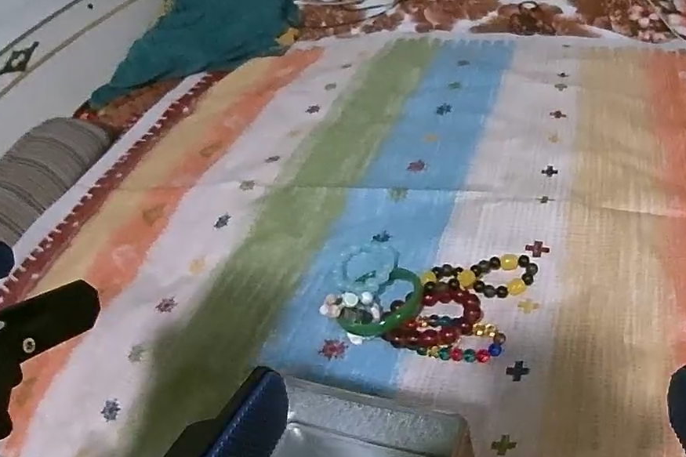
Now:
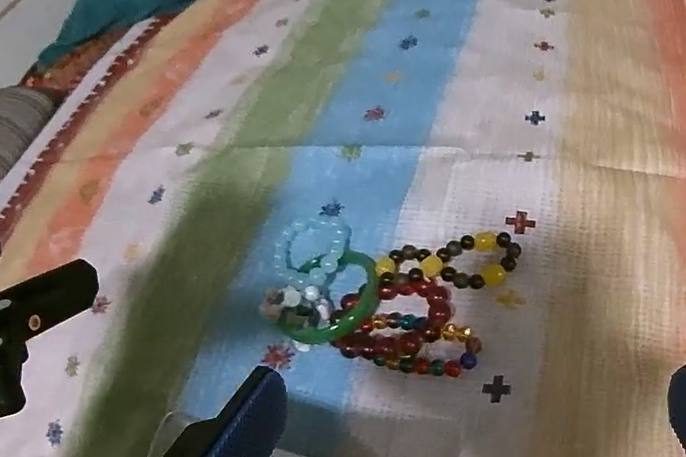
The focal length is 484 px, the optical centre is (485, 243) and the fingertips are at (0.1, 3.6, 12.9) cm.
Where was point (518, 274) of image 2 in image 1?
[535, 287]
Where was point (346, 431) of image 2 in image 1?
[392, 403]
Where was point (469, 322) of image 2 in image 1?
[495, 322]
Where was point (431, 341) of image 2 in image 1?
[465, 334]
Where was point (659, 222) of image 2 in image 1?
[650, 249]
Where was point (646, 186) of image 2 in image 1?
[639, 222]
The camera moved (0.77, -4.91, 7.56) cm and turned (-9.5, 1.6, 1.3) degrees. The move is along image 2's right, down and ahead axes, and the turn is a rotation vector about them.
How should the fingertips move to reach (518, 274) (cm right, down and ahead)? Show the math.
Match in image 1: (535, 287)
Lens distortion: small
Without the rotation = (535, 287) rotated by (9.5, -1.6, -1.3) degrees = (521, 206)
Disparity in y = 206 - 274 = -68 px
Pixels from centre = 206 - 243 = -37 px
Depth = (focal length * move down - pixels from centre * move ahead) / disparity = (484 * (-4.91) - (-37) * 7.56) / (-68) = (-2376.44 - (-279.72)) / (-68) = -2096.72 / (-68) = 30.8 cm
Right of the camera = (x - centre x) * depth / focal length = (518 - 485) * 30.8 / 484 = 2.1 cm
Down from the camera = (y - centre y) * depth / focal length = (274 - 243) * 30.8 / 484 = 2.0 cm
From the fingertips = (right, down, depth) - fingertips = (2.1, 2.0, 30.8) - (0.1, 3.6, 12.9) = (2.0, -1.6, 17.9) cm
Between the fingers? no
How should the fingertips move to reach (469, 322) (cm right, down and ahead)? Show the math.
Match in image 1: (495, 322)
Lens distortion: small
Without the rotation = (495, 322) rotated by (9.5, -1.6, -1.3) degrees = (482, 241)
Disparity in y = 241 - 322 = -81 px
Pixels from centre = 241 - 243 = -2 px
Depth = (focal length * move down - pixels from centre * move ahead) / disparity = (484 * (-4.91) - (-2) * 7.56) / (-81) = (-2376.44 - (-15.12)) / (-81) = -2361.32 / (-81) = 29.2 cm
Right of the camera = (x - centre x) * depth / focal length = (469 - 485) * 29.2 / 484 = -1.0 cm
Down from the camera = (y - centre y) * depth / focal length = (322 - 243) * 29.2 / 484 = 4.8 cm
From the fingertips = (right, down, depth) - fingertips = (-1.0, 4.8, 29.2) - (0.1, 3.6, 12.9) = (-1.1, 1.2, 16.3) cm
Between the fingers? no
